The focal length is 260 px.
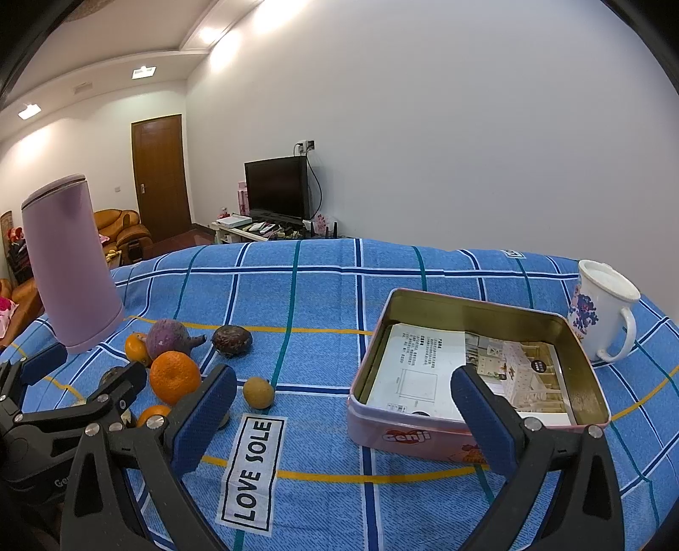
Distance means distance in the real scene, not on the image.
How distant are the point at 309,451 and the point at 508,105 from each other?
1.342m

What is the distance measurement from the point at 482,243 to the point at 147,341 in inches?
51.14

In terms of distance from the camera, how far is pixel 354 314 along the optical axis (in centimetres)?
29.4

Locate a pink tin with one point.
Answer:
[480, 373]

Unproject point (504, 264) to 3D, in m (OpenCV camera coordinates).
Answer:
(0.220, -0.038, 0.305)

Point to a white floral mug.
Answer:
(602, 310)

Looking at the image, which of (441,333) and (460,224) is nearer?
(441,333)

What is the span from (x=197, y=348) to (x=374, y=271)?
0.732 feet

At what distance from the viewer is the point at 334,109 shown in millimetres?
1367

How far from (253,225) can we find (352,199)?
878mm

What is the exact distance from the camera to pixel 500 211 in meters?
1.001

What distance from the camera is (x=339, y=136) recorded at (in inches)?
56.31

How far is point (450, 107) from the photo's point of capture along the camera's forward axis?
938 millimetres

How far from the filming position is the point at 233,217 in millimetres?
2246

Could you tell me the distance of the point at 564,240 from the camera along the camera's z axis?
0.820 meters

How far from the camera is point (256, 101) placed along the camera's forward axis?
1.797m

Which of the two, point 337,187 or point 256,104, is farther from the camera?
point 256,104

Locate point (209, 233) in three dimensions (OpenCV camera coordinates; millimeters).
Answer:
(-2002, -876, 3491)

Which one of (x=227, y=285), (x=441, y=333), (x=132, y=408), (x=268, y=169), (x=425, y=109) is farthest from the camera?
(x=268, y=169)
